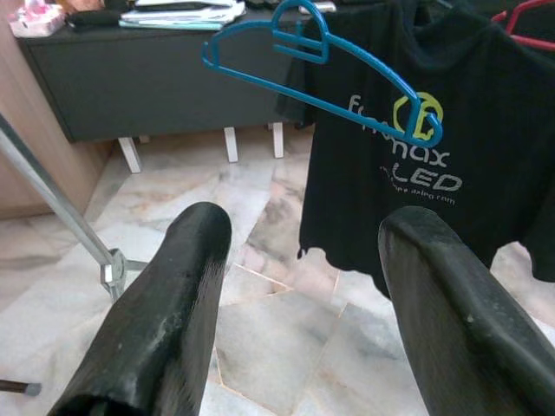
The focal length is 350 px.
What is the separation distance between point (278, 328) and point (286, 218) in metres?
0.404

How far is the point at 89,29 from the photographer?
1.018m

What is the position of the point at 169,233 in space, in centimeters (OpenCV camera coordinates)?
(-3.1, 0.8, 10.0)

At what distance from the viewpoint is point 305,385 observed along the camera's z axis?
78.9 cm

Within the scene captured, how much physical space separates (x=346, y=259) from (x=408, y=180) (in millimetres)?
285

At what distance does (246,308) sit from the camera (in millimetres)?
936

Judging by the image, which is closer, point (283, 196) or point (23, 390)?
point (23, 390)

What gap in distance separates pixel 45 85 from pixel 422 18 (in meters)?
1.095

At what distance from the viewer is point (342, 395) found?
0.773 m

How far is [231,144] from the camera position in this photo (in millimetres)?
1378

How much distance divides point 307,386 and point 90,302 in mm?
623

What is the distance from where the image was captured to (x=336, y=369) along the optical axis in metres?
0.815

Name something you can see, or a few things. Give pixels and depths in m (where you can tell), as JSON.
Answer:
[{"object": "shirt", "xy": [433, 156], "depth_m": 0.484}, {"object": "blue hanger", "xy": [322, 69]}]

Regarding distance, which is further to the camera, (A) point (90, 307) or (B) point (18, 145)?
(A) point (90, 307)

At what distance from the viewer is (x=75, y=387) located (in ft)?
0.258

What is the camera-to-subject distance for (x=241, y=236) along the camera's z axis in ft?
3.716

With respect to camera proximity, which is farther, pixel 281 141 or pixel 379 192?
pixel 281 141

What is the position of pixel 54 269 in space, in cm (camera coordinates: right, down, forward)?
(-67.6, 19.2, 104.7)
